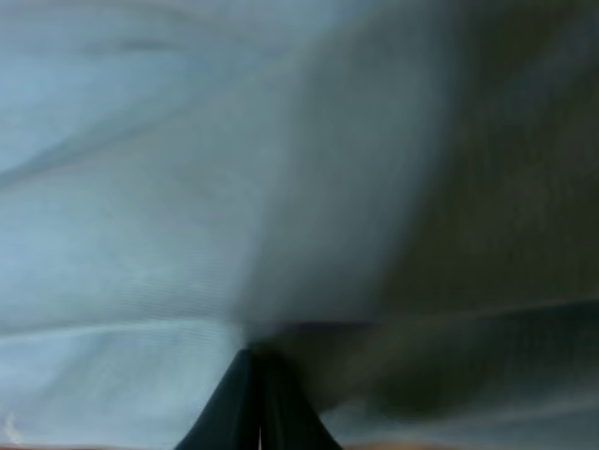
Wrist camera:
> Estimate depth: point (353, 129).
0.083 m
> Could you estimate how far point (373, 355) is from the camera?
0.096 m
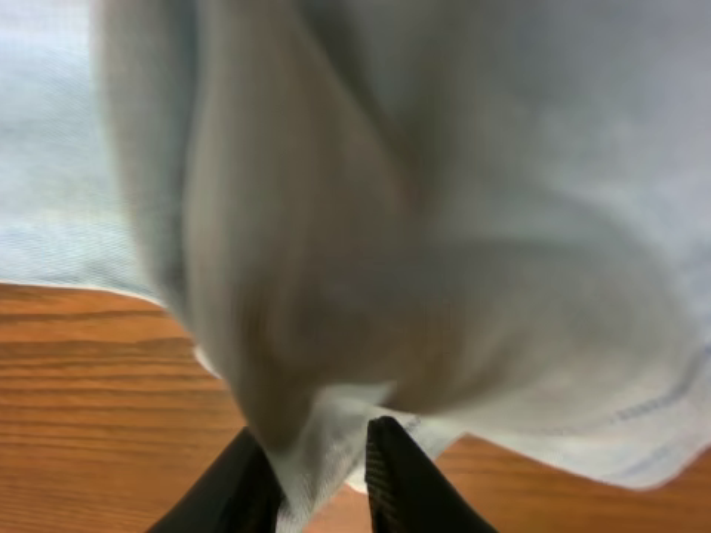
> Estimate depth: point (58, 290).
0.149 m
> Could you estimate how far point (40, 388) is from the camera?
0.174 m
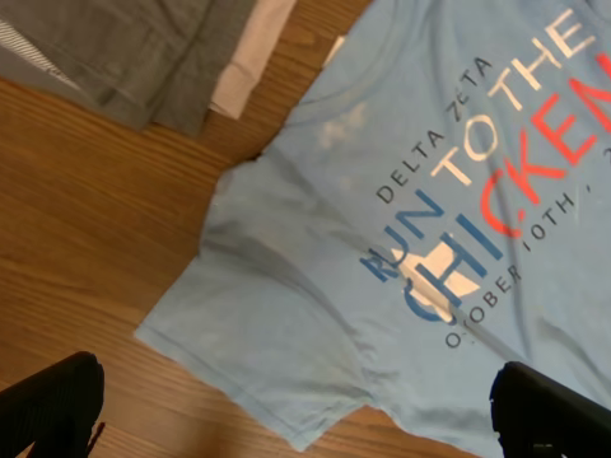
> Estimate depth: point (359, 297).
0.373 m
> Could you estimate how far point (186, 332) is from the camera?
0.376 m
